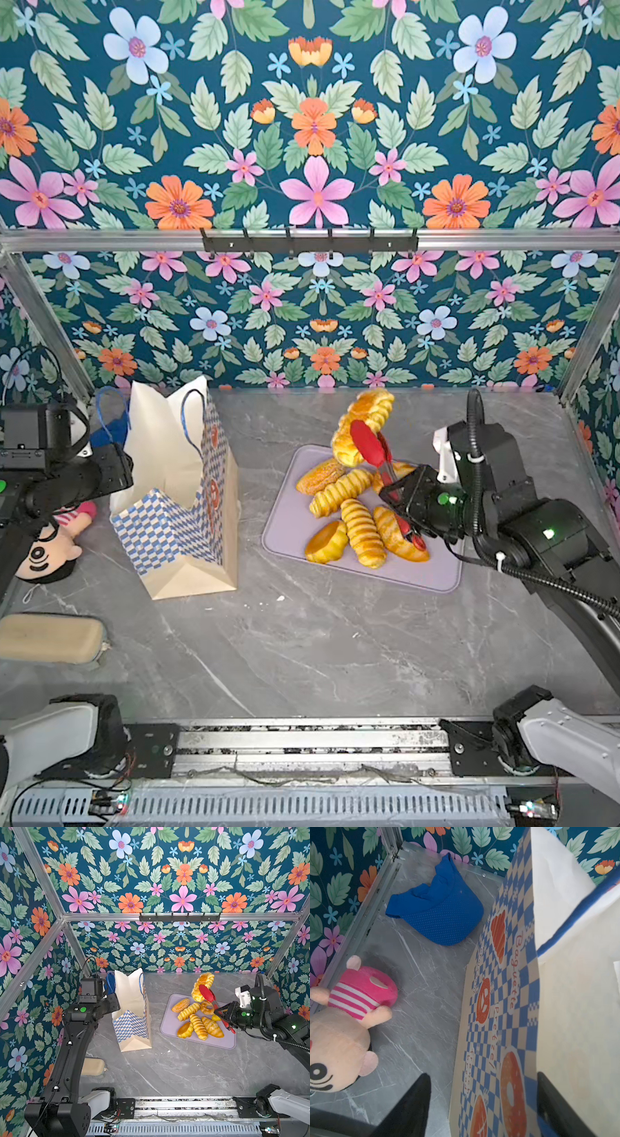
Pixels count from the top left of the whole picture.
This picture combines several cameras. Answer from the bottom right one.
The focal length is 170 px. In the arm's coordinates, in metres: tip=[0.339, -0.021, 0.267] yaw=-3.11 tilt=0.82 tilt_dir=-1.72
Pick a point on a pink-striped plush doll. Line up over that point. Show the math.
Pink-striped plush doll: pixel (334, 1031)
Where the gripper would land: (462, 1063)
Error right in the picture ≈ -0.170 m
Error up in the picture ≈ 0.039 m
Picture right, in the arm's axes = (cos(yaw), sin(yaw)) = (cos(-3.11), sin(-3.11)) = (-1.000, -0.032)
Picture up, in the arm's axes = (-sin(yaw), cos(yaw)) = (0.032, -1.000)
Move = error right × picture right + error up × picture up = -0.170 × (-1.000, -0.032) + 0.039 × (0.032, -1.000) = (0.171, -0.034) m
Goal = tip + move = (0.339, -0.021) + (0.171, -0.034) = (0.510, -0.055) m
Length of the move = √(0.171² + (-0.034)²) = 0.174 m
Lined up to begin with (within 0.02 m)? 0.174 ≥ 0.02, so no
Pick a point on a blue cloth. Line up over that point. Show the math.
Blue cloth: pixel (439, 910)
Where the gripper would land: (462, 1063)
Error right in the picture ≈ -0.051 m
Error up in the picture ≈ 0.272 m
Picture right, in the arm's axes = (cos(yaw), sin(yaw)) = (cos(-3.11), sin(-3.11)) = (-1.000, -0.032)
Picture up, in the arm's axes = (-sin(yaw), cos(yaw)) = (0.032, -1.000)
Move = error right × picture right + error up × picture up = -0.051 × (-1.000, -0.032) + 0.272 × (0.032, -1.000) = (0.060, -0.270) m
Goal = tip + move = (0.339, -0.021) + (0.060, -0.270) = (0.399, -0.291) m
Length of the move = √(0.060² + (-0.270)²) = 0.277 m
Lined up to begin with (within 0.02 m)? 0.277 ≥ 0.02, so no
